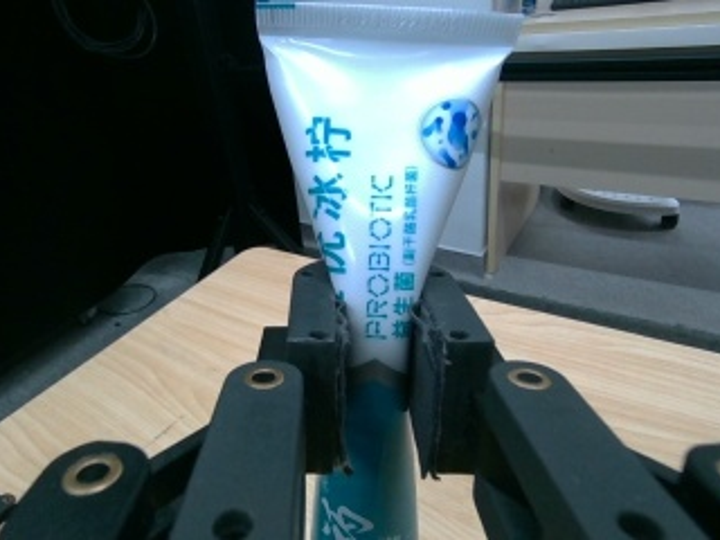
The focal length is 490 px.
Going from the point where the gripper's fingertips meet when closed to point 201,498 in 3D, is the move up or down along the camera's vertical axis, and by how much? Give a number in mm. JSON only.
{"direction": "down", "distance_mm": 17}

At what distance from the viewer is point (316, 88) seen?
78mm

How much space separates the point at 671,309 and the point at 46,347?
1844mm

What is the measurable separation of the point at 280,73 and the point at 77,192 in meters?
1.494

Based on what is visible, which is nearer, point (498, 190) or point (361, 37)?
point (361, 37)

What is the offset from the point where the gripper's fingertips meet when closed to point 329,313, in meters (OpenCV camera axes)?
(-0.007, 0.001, -0.029)

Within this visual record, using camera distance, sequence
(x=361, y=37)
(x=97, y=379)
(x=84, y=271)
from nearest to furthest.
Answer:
(x=361, y=37), (x=97, y=379), (x=84, y=271)

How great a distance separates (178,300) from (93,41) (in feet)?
3.452

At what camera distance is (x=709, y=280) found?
4.816 feet

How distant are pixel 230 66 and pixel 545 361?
1.263 meters

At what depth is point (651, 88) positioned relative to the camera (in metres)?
1.161

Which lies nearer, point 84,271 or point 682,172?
point 682,172

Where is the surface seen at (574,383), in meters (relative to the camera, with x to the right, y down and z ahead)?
(0.171, 0.091, 0.402)

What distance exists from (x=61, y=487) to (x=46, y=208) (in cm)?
148.2

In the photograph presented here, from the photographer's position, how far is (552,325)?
467 mm

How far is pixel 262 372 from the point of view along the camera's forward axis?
0.072 meters

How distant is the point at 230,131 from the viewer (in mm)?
1459

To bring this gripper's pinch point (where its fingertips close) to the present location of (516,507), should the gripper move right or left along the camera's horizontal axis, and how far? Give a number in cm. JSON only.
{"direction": "right", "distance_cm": 2.0}

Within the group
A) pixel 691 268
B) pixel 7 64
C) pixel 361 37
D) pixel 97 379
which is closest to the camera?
pixel 361 37

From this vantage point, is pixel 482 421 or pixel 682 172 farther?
pixel 682 172

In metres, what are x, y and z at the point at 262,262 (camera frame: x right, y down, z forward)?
(-0.126, -0.010, 0.620)

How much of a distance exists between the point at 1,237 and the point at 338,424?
4.762ft

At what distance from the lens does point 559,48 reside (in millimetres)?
1107

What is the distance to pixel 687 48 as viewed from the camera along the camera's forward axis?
95.9cm

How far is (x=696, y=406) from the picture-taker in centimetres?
37.5

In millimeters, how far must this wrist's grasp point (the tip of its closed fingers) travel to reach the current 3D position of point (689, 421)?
359

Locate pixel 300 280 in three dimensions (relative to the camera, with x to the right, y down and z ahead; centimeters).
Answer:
(-1.2, 0.2, 9.5)
